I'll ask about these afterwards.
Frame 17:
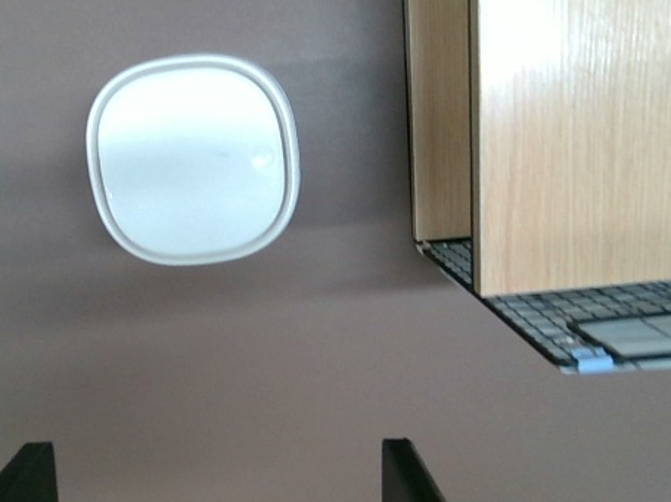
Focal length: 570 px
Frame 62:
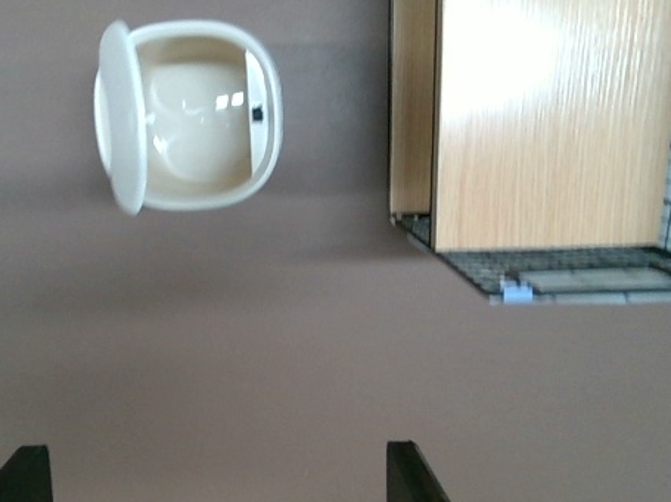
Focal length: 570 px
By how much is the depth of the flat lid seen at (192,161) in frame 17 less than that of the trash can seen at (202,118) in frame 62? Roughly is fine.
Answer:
7 inches
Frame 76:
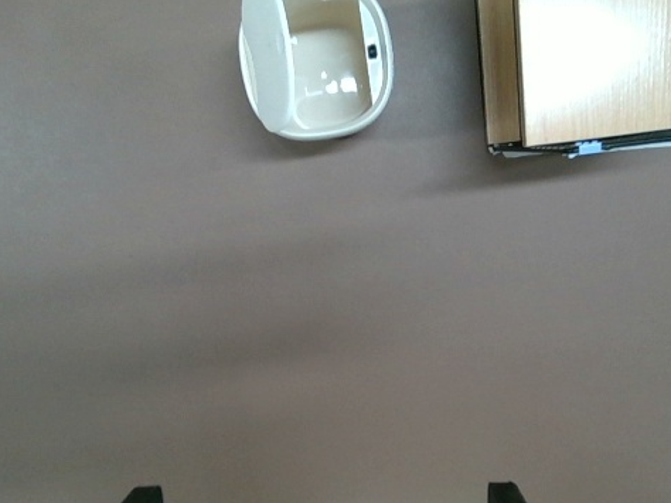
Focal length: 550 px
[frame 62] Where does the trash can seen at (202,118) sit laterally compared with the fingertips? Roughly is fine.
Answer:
2 inches left
